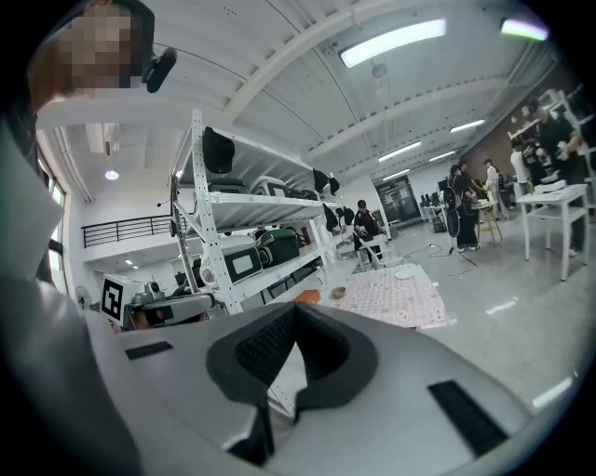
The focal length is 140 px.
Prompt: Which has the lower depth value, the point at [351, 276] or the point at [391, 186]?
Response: The point at [351, 276]

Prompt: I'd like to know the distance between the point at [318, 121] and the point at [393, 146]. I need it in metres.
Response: Approximately 2.81 m

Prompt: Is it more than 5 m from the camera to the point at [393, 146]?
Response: No

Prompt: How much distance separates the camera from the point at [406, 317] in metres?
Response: Approximately 0.50 m

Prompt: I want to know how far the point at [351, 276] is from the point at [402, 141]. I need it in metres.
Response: Approximately 4.28 m

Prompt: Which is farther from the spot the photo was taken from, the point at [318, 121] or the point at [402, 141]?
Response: The point at [402, 141]

